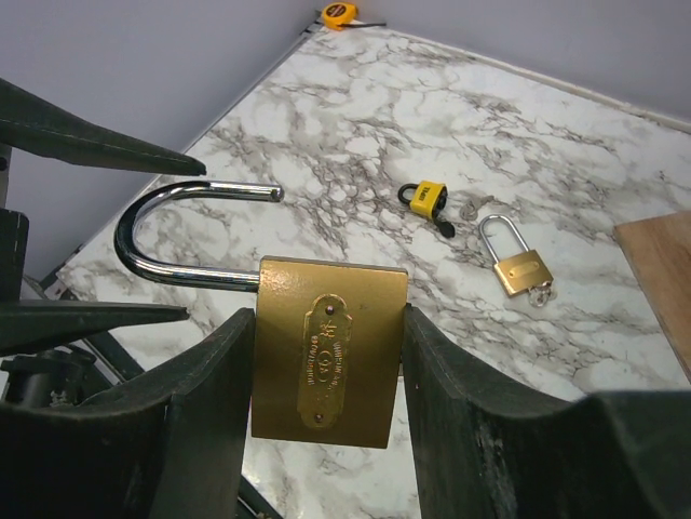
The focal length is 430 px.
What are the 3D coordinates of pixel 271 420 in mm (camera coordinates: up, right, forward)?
(-56, -27, 149)

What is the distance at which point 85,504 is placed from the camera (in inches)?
2.22

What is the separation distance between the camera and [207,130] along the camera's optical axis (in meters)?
0.770

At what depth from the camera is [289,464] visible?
472 millimetres

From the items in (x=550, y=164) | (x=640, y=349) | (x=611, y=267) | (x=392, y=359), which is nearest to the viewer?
(x=392, y=359)

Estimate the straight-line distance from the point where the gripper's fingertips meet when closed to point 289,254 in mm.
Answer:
458

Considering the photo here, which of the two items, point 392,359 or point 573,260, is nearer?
point 392,359

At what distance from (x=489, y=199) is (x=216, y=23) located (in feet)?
1.800

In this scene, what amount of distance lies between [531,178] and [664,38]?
232mm

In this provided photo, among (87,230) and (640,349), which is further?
(87,230)

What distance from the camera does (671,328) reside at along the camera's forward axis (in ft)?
1.500

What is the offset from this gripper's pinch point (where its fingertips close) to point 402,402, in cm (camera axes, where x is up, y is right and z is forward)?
(-14.1, 6.7, 33.3)

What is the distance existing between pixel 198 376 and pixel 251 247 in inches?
21.33

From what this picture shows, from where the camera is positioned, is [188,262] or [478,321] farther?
[188,262]

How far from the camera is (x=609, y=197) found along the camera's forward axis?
1.821 ft

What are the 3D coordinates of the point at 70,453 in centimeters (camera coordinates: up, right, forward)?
(-2.3, -3.3, 5.0)

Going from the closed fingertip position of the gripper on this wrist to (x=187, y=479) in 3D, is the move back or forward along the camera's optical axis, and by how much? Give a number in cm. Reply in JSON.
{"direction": "back", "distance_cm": 6.7}

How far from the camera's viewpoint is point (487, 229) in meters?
0.564

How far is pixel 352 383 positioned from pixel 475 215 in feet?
1.561

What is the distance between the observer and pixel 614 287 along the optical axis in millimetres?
499

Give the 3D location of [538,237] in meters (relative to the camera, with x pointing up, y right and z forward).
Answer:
(0.032, 0.246, 0.546)

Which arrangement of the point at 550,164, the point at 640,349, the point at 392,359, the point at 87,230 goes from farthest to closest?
the point at 87,230
the point at 550,164
the point at 640,349
the point at 392,359

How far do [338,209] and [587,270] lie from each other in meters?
0.337

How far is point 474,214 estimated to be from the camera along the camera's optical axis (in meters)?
0.578

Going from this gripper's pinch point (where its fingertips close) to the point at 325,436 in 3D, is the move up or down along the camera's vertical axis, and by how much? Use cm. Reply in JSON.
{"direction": "down", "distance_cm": 4.2}

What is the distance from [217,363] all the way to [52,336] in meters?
0.093

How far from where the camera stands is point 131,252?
15.2 centimetres
